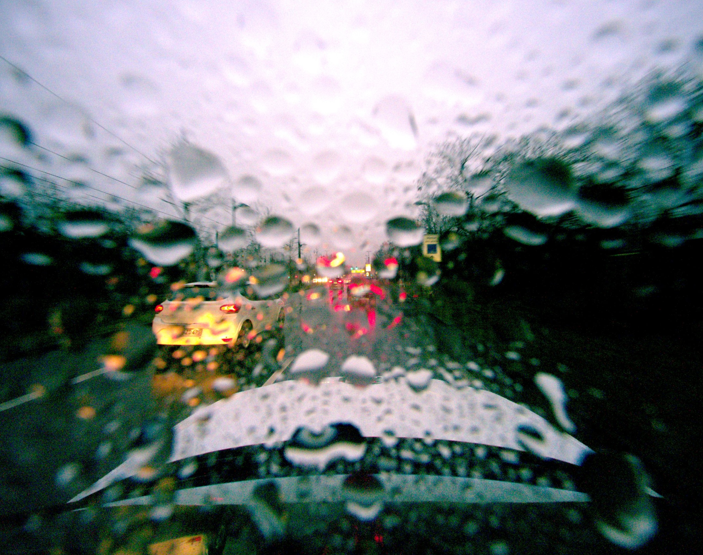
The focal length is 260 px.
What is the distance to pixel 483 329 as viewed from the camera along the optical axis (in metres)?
6.57

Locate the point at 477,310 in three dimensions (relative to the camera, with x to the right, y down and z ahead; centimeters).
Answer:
(466, 119, 967)

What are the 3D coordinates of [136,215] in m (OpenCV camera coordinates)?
(-18.17, -5.17, 22.73)

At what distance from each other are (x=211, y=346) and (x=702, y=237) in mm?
11738

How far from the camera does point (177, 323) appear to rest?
14.8ft

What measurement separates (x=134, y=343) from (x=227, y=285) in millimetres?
1657

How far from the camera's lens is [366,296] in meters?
16.1

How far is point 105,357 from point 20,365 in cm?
232

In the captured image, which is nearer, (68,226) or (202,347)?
(202,347)

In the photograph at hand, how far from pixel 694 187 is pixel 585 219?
10.3 feet

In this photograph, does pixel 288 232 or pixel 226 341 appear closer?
pixel 226 341

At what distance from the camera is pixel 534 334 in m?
5.80

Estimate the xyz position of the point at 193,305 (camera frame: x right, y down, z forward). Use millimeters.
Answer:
(-2669, 470, 4545)

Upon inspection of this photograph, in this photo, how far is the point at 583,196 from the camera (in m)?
10.3

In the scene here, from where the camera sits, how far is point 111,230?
9.12 metres

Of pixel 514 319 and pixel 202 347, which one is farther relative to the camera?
pixel 514 319

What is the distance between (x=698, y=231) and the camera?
6592 millimetres

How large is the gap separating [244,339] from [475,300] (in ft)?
33.4

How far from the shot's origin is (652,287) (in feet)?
18.6

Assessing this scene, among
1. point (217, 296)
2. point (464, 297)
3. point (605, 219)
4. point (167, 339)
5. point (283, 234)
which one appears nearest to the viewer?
point (167, 339)

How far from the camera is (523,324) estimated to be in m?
6.69

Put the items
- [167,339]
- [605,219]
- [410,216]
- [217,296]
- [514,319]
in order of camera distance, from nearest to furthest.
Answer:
[167,339] < [217,296] < [514,319] < [605,219] < [410,216]

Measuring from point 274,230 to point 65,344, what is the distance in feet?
54.5
